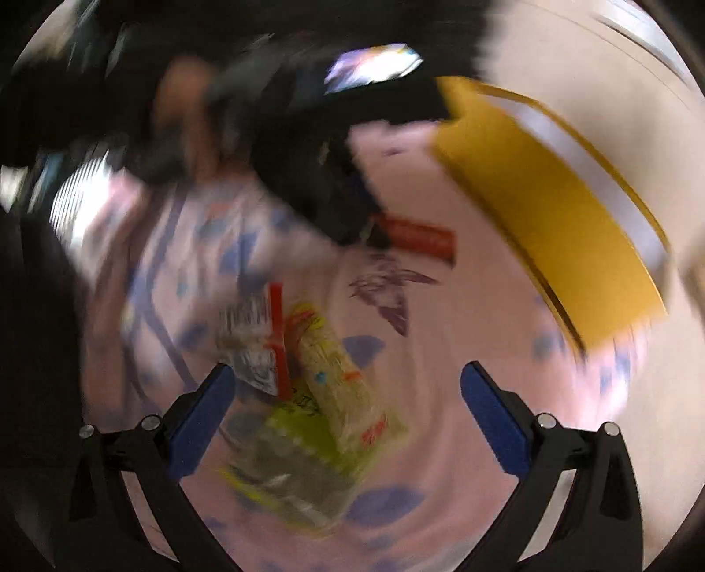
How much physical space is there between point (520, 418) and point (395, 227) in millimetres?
199

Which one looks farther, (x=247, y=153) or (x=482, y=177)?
(x=482, y=177)

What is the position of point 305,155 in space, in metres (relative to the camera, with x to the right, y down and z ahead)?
(-0.021, -0.063, 0.117)

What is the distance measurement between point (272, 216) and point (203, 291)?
0.101 metres

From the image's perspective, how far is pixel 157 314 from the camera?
193 millimetres

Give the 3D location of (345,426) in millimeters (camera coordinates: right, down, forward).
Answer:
(-3, 87, 155)

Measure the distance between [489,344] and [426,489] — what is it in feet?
0.422

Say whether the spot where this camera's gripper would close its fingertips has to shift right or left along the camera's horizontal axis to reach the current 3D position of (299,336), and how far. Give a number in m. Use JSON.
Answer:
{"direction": "left", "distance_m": 0.037}

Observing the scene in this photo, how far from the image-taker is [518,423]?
0.207 ft

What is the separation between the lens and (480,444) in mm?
162

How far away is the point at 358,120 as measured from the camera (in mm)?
102

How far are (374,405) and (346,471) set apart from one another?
50 millimetres

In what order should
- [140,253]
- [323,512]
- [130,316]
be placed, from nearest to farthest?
[323,512] → [130,316] → [140,253]

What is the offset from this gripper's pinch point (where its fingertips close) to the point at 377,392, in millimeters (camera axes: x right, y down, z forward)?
(19, 38, 53)

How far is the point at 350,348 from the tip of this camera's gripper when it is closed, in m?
0.069

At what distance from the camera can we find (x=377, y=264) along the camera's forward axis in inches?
9.40

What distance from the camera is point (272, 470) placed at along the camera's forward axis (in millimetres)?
145

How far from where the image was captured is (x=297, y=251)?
0.239 meters

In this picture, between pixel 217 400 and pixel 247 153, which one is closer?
pixel 217 400

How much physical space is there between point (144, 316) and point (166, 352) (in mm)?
46

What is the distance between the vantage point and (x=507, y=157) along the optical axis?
0.201 metres

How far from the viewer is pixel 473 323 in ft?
0.708

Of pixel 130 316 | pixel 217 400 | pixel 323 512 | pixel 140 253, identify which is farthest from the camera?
pixel 140 253

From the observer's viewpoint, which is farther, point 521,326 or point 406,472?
point 521,326

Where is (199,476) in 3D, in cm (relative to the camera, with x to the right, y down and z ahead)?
(-10.6, 13.3, 13.4)

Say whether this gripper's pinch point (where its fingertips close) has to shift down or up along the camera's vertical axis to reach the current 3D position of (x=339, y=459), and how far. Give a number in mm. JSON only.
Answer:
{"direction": "down", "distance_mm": 76}

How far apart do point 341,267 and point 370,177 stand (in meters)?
0.137
